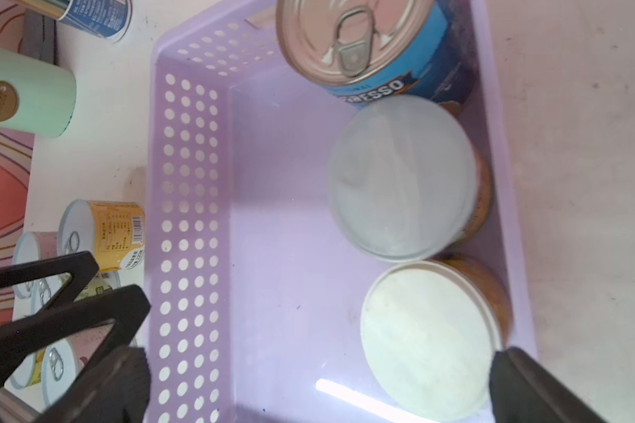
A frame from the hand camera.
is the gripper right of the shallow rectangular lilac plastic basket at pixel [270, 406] yes
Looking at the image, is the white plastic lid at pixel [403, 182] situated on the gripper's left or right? The white plastic lid at pixel [403, 182] lies to the gripper's right.
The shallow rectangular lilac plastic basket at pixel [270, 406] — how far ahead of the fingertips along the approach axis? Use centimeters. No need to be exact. Along the tool axis, the shallow rectangular lilac plastic basket at pixel [270, 406] sits beyond the tool tip by 12 cm.
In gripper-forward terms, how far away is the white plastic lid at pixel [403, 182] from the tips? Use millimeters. In the pointing direction, the distance still to close between the jaws and the white plastic lid at pixel [403, 182] is 88 mm.
